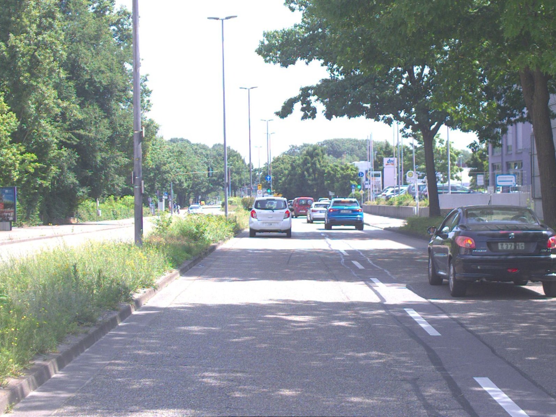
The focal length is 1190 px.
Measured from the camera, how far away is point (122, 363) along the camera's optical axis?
36.8 ft

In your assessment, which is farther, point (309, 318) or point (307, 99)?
point (307, 99)

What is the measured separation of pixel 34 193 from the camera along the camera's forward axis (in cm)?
7264

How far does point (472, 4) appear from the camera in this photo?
28182 mm

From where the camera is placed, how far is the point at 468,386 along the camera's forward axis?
1022 centimetres

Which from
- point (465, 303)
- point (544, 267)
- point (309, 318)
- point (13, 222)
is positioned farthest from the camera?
point (13, 222)

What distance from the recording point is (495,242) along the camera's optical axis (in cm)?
1684

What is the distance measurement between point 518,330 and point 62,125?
6494 cm

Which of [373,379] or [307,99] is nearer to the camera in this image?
[373,379]

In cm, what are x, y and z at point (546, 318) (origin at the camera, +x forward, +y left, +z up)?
(1607, -362, -147)

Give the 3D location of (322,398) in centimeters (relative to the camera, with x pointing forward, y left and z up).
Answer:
(944, -35, -149)

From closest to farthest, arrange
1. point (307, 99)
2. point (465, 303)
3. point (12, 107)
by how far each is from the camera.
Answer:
point (465, 303), point (307, 99), point (12, 107)

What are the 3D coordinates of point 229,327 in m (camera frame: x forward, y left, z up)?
(14.40, 0.59, -1.43)

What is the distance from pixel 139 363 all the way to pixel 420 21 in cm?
1384

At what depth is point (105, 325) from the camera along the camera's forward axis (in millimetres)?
12800

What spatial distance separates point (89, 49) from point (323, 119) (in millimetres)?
33077

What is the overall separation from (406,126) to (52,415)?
138ft

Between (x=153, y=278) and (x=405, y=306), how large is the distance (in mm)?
3747

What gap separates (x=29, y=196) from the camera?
71.0 metres

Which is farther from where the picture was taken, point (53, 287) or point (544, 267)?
point (544, 267)

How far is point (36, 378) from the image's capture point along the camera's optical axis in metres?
9.26

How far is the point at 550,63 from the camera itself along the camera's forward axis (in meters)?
22.6

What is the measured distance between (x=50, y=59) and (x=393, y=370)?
61.6 metres
